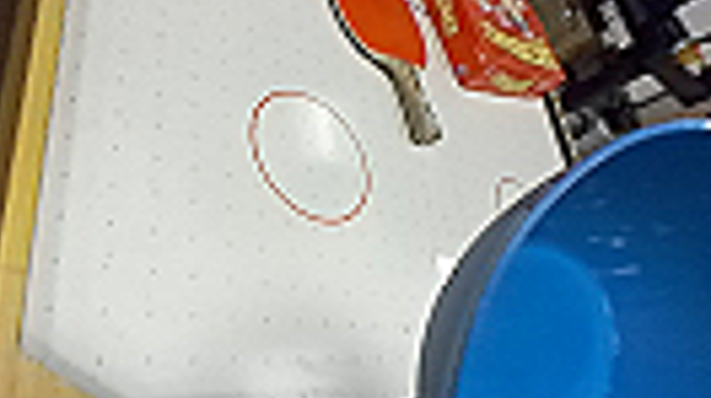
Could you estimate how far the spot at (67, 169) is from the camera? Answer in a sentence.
That's 276 mm.
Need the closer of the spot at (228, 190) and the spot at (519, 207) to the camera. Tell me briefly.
The spot at (519, 207).
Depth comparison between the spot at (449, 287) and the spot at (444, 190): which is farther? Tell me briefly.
The spot at (444, 190).
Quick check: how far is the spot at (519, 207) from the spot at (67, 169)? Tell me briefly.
Somewhere around 252 mm.
